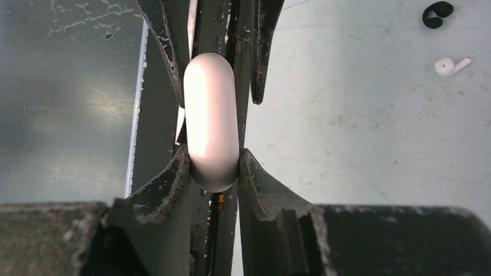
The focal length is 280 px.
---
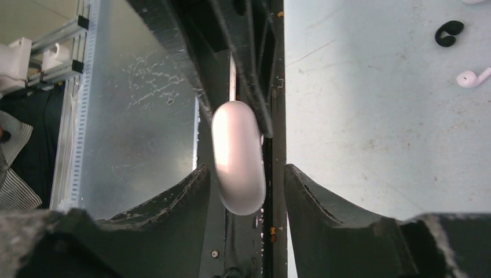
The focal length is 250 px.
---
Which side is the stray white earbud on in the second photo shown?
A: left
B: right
B
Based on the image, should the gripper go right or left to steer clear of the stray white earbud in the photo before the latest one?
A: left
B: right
A
